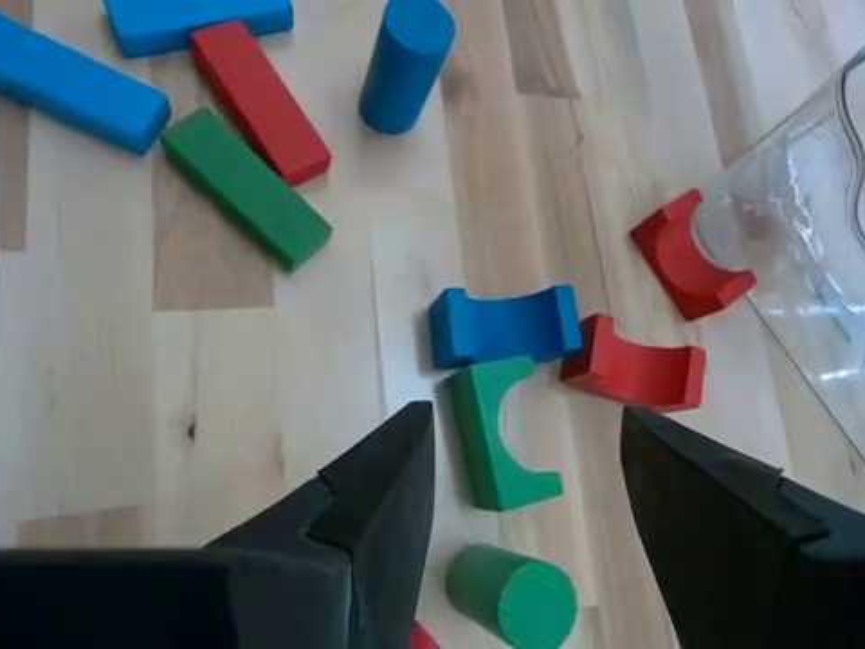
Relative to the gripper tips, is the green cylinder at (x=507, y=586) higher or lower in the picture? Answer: lower
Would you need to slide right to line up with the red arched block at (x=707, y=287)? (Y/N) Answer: Y
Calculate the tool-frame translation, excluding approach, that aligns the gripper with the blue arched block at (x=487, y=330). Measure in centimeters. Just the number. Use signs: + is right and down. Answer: [-0.9, 3.8]
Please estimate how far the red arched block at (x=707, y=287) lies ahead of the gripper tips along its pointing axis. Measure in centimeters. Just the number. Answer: 19.4
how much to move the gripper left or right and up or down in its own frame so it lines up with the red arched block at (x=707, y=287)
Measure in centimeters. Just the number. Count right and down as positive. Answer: [10.5, 3.1]
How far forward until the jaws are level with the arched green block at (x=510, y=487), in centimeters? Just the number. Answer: 10.0
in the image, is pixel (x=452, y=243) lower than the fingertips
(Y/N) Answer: N
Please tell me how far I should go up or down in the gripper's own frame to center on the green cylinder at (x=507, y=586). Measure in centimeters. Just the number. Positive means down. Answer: 9.2
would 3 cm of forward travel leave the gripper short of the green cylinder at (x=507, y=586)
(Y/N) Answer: Y
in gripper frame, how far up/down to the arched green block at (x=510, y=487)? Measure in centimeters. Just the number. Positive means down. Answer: 8.6
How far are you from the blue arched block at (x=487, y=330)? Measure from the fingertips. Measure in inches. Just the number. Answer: 6.1
